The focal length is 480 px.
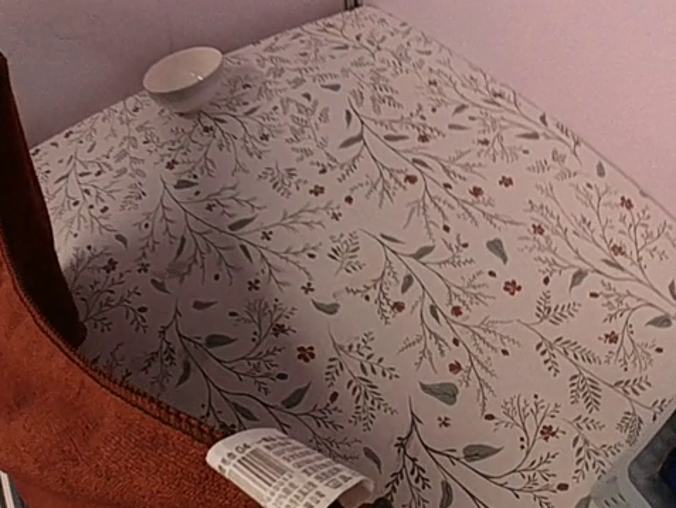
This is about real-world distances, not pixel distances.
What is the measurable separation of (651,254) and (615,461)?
230mm

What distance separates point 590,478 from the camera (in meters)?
0.318

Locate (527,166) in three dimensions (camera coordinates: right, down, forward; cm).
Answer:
(22.1, -10.3, 52.9)

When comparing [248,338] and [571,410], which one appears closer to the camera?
[571,410]

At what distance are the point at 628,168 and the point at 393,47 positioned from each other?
0.408 metres

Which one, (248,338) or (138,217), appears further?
(138,217)

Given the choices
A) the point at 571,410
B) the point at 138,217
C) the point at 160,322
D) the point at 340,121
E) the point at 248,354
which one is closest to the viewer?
the point at 571,410

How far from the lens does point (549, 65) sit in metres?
0.541

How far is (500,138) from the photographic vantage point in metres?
0.563

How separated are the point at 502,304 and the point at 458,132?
24.9 cm

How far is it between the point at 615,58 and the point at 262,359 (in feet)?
1.591

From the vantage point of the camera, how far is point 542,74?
1.840ft

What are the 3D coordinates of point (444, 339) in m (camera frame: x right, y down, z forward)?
(0.093, 0.075, 0.411)

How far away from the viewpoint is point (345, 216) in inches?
20.01

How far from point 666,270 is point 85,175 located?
2.404 feet

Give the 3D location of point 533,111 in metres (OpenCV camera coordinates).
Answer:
(0.260, -0.192, 0.592)

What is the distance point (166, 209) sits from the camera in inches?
21.51

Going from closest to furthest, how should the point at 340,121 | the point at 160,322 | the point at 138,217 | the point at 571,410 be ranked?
the point at 571,410 < the point at 160,322 < the point at 138,217 < the point at 340,121

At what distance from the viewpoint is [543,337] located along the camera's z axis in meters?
0.400

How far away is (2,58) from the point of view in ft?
0.963

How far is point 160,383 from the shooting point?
0.411 meters

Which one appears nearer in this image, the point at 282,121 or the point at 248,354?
the point at 248,354

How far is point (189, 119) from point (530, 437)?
589mm
